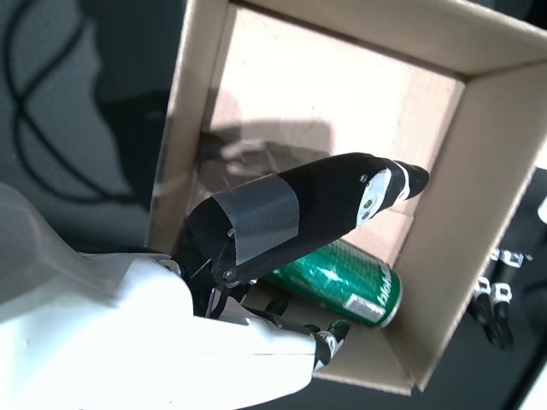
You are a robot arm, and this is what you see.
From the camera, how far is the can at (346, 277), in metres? Roughly 0.239 metres
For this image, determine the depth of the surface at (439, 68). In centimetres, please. Roughly 24.9 centimetres
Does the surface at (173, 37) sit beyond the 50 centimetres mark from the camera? Nope
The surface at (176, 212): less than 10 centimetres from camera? Nope
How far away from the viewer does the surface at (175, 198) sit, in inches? Roughly 8.8 inches
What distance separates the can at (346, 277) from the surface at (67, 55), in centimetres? Roughly 26.0 centimetres
